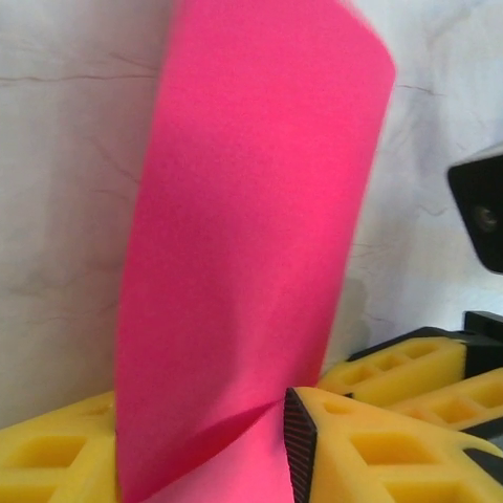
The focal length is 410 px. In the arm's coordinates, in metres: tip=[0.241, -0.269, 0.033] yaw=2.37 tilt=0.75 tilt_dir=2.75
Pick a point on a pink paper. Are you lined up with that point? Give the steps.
Pink paper: pixel (276, 86)
Where the gripper would land if it went straight down: (206, 402)
Error right in the image ≈ 0.029 m
Error up in the image ≈ 0.074 m
Image right, in the arm's axes = (cos(yaw), sin(yaw)) = (cos(2.37), sin(2.37)) = (-0.717, 0.697)
Image up, in the arm's axes = (-sin(yaw), cos(yaw)) = (-0.697, -0.717)
Move = error right × image right + error up × image up = 0.029 × (-0.717, 0.697) + 0.074 × (-0.697, -0.717) = (-0.072, -0.033) m
New position = tip + move = (0.241, -0.269) + (-0.072, -0.033) = (0.169, -0.302) m
Length of the move = √((-0.072)² + (-0.033)²) = 0.079 m
Lined up (within 0.02 m)? 0.079 ≥ 0.02, so no
